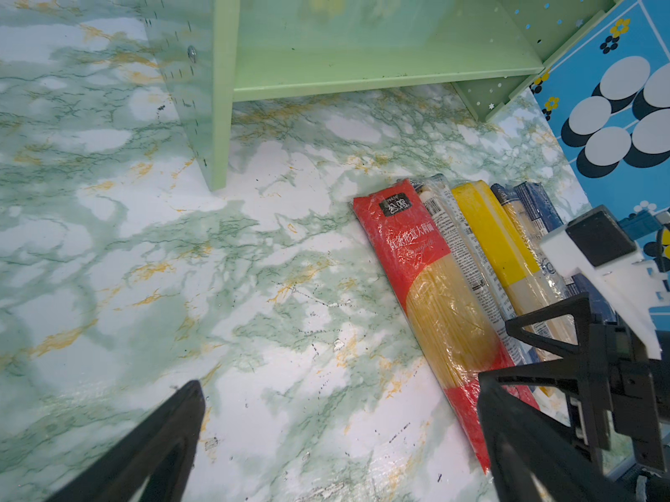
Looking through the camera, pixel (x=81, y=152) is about 24.0 centimeters away.
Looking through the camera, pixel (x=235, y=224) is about 27.6 centimeters away.
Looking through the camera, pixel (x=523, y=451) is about 7.4 centimeters away.
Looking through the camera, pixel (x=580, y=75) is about 64.1 centimeters away.
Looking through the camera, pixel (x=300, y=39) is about 21.8 centimeters away.
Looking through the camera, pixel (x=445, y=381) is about 29.9 centimeters away.
